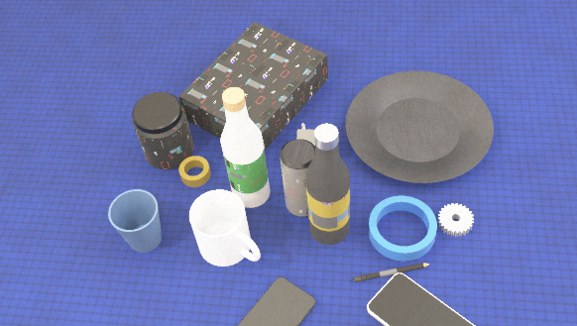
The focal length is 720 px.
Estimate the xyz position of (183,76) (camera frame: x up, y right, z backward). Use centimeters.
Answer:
(15.7, -19.0, -129.8)

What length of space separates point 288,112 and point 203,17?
1.053ft

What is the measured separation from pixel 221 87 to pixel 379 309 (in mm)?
448

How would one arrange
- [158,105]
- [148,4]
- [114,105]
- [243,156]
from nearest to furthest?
[243,156], [158,105], [114,105], [148,4]

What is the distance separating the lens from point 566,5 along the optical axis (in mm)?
1339

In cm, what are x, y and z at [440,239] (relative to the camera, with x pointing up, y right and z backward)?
(-11.2, 22.4, -106.8)

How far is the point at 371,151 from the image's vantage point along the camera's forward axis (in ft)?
3.796

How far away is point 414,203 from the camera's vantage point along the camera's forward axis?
1079 millimetres

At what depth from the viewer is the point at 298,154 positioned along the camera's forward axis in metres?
1.010

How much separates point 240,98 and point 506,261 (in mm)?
447

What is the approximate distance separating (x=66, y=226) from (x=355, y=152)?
47.4 centimetres

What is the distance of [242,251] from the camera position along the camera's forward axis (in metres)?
1.048

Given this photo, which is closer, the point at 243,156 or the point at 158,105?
the point at 243,156

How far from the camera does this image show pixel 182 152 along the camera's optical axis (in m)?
1.152

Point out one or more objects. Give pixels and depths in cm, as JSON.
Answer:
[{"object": "box", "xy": [264, 79], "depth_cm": 119.6}, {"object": "gear", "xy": [455, 225], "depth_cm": 106.7}, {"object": "cup", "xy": [135, 216], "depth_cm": 109.3}]

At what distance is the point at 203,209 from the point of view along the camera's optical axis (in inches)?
41.68

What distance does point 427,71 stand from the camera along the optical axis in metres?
1.242

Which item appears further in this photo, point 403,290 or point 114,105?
point 114,105
